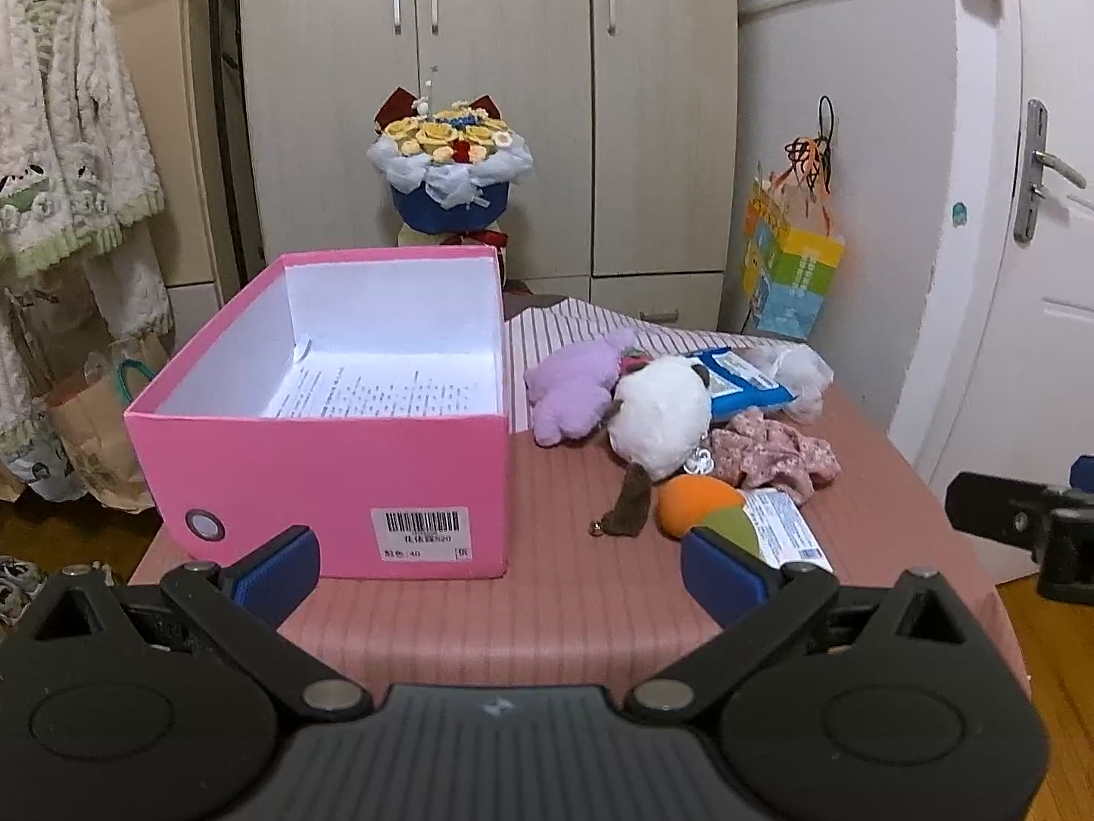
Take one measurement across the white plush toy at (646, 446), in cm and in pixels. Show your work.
Physical size ~ 5.8 cm
Edge pixels: (610, 441), (692, 453)
Size in pixels = sqrt((692 - 610)**2 + (453 - 441)**2) = 83 px
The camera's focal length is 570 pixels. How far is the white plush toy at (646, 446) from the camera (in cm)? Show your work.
Distance = focal length * physical size / size in pixels = 570 * 5.8 / 83 = 39.8 cm
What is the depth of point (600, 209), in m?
1.173
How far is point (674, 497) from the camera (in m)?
0.328
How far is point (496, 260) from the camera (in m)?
0.498
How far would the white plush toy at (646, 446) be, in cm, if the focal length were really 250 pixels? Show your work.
Distance = focal length * physical size / size in pixels = 250 * 5.8 / 83 = 17.5 cm
